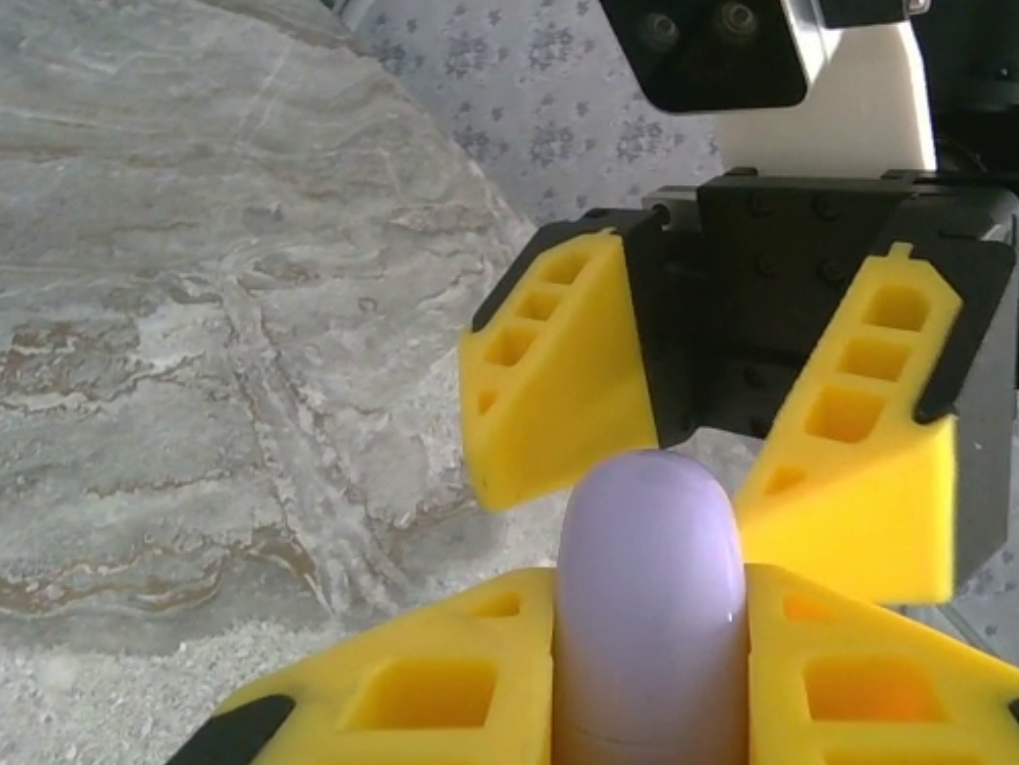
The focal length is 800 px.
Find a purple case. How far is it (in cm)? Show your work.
Pixel: (649, 590)
Endpoints: (557, 627), (746, 627)
Size in the image = 746 - 557 = 189 px
Actual size: about 1.8 cm
Distance = focal length * actual size / size in the image = 800 * 1.8 / 189 = 7.6 cm
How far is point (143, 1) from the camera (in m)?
0.518
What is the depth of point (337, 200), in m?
0.528
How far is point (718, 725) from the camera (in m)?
0.072
